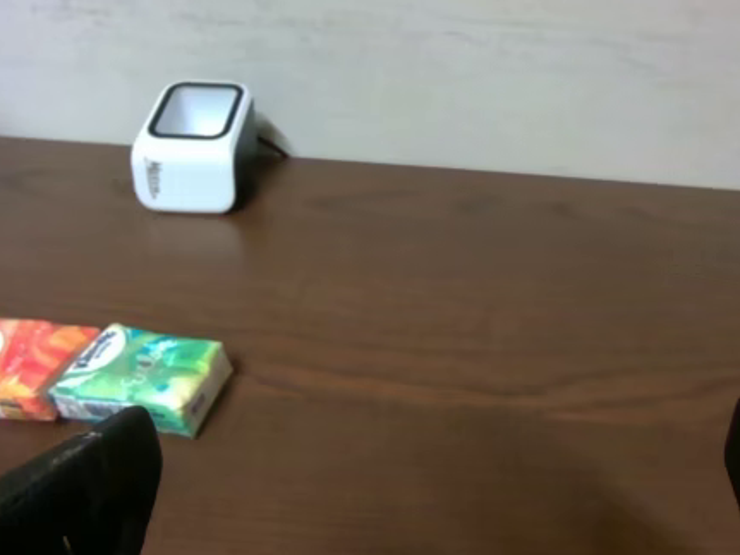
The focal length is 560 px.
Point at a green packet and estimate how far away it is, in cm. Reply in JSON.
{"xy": [157, 372], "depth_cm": 28.6}
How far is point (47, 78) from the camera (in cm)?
57.8
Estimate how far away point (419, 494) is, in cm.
26.8
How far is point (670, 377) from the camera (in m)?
0.34
